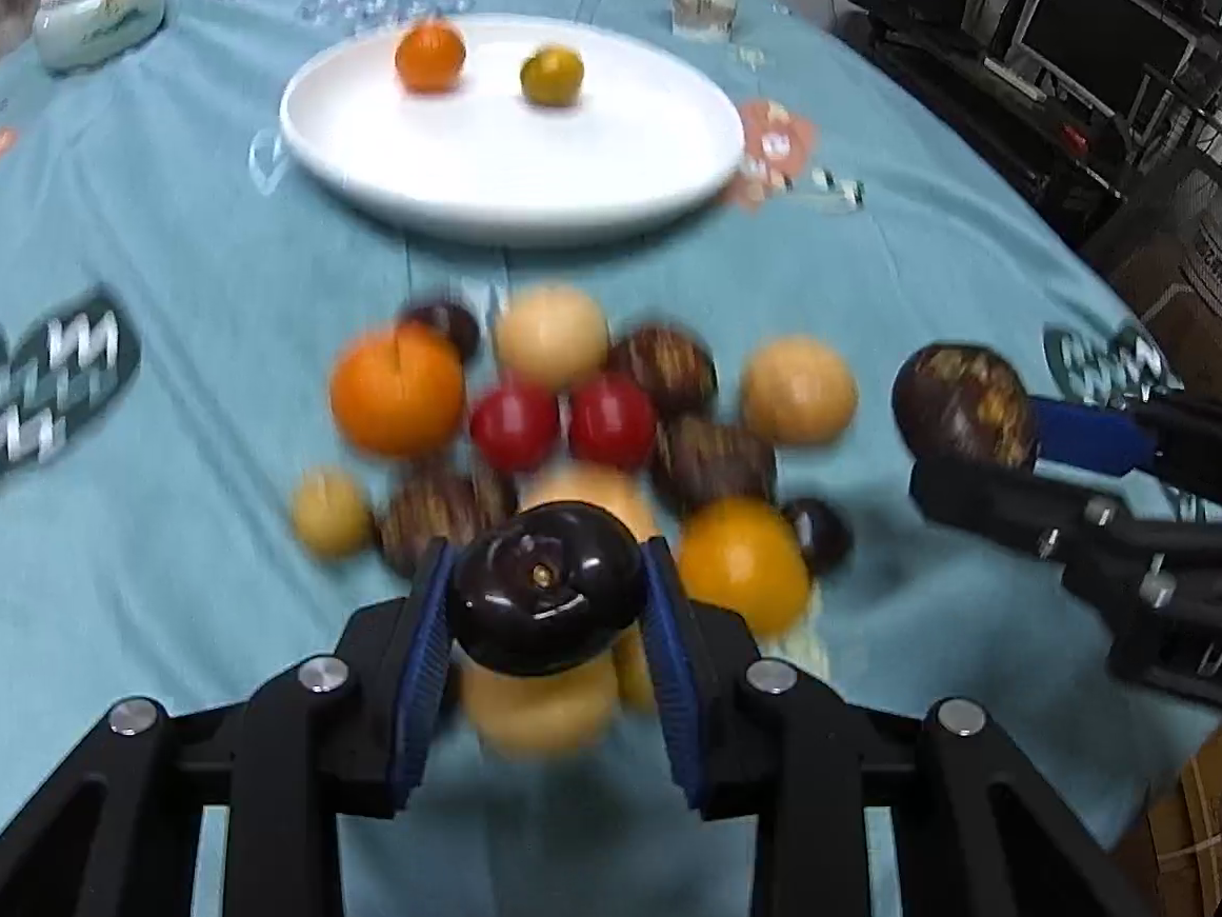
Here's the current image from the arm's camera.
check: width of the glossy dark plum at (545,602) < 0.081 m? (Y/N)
Y
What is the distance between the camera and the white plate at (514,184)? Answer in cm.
about 31.4 cm
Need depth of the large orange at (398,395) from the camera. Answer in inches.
about 7.7 in
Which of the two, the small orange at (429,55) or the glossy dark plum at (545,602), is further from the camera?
the small orange
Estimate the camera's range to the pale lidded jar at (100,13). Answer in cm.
about 39.7 cm
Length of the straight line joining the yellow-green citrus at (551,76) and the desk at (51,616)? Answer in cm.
about 36.5 cm
